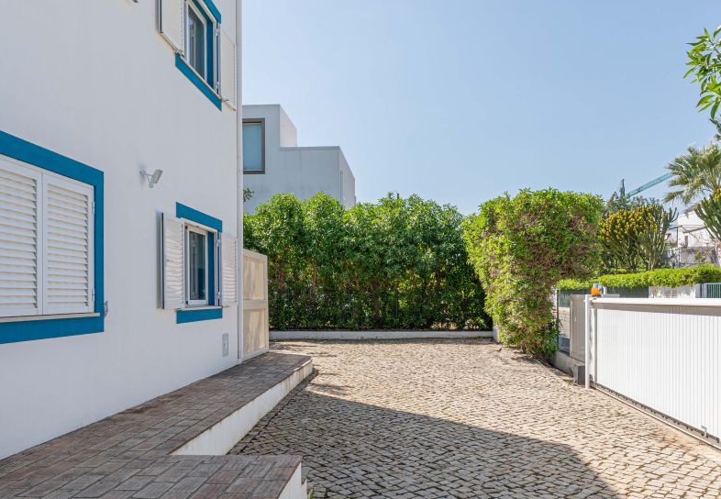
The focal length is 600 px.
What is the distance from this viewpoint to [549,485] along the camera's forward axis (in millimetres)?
4876

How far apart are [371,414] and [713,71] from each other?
5.70m

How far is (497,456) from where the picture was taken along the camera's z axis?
5780 mm

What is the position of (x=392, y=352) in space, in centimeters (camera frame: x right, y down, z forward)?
(81, 267, 1529)

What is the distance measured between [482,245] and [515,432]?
8.42 m

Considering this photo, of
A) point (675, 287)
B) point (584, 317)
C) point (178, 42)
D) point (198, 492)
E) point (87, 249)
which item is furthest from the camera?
point (675, 287)

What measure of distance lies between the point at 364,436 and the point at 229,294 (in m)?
3.91

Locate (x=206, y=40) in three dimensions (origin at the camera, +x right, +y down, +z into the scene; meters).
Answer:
(-2.37, -3.18, 9.58)

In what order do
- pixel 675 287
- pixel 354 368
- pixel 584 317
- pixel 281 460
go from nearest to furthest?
pixel 281 460 < pixel 584 317 < pixel 354 368 < pixel 675 287

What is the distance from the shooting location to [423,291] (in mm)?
20049

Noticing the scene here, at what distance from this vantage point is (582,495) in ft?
15.2

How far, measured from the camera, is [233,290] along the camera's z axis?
32.1ft

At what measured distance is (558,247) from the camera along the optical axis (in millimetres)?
13068

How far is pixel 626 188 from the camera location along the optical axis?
62312 millimetres

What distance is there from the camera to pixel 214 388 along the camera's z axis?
7.37 metres

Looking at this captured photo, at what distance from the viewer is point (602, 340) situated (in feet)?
30.9

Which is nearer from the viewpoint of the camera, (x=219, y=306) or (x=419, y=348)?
(x=219, y=306)

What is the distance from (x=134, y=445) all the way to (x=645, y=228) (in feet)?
103

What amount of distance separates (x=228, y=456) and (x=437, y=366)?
886 centimetres

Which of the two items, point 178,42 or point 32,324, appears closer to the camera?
point 32,324

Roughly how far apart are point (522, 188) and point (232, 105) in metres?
6.54

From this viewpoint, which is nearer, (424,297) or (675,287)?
(675,287)

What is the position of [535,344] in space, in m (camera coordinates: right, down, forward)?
(3.86, 2.13, 13.19)
